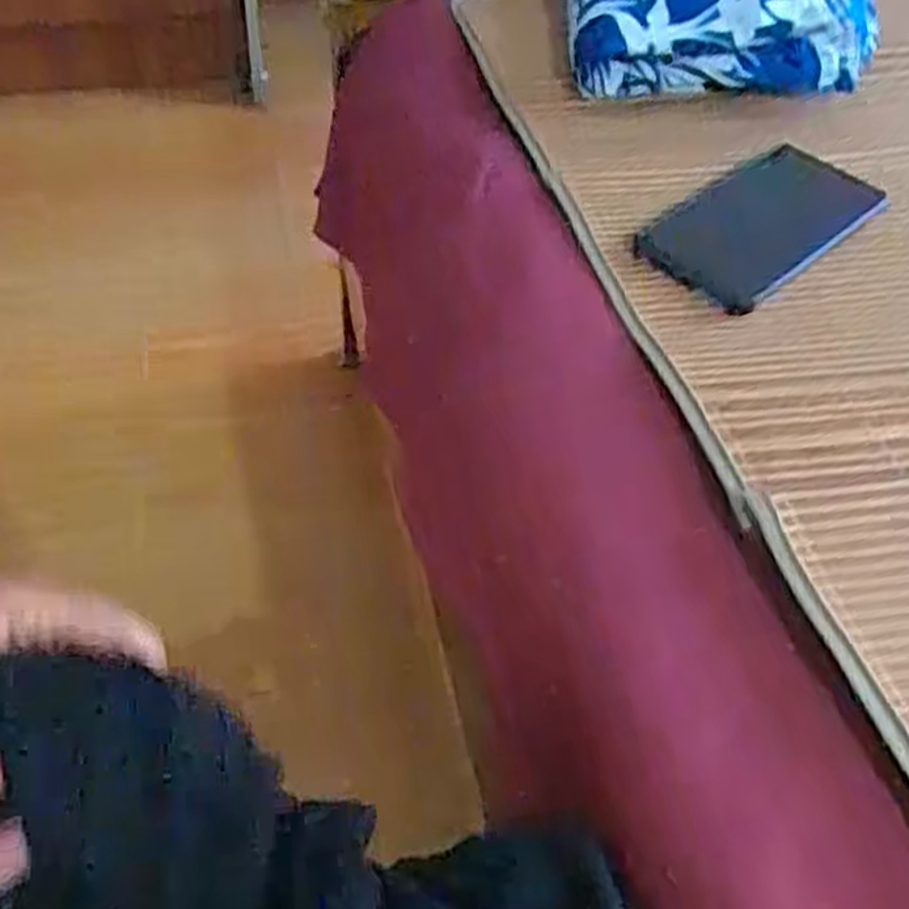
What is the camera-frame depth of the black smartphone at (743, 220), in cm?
60.4
